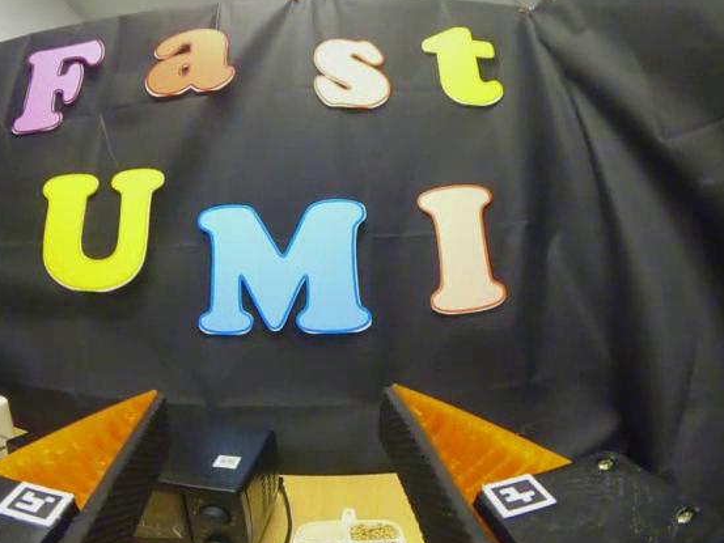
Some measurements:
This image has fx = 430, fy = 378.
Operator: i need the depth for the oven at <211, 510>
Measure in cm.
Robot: 37 cm
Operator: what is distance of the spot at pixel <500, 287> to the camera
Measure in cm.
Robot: 91 cm
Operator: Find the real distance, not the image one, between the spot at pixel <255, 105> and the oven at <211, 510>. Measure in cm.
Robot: 97 cm
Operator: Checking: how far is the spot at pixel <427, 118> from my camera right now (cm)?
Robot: 99 cm
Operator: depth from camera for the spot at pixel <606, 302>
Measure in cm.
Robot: 88 cm
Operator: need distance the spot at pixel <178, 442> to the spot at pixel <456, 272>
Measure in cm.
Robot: 66 cm
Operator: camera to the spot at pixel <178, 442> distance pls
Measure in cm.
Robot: 51 cm
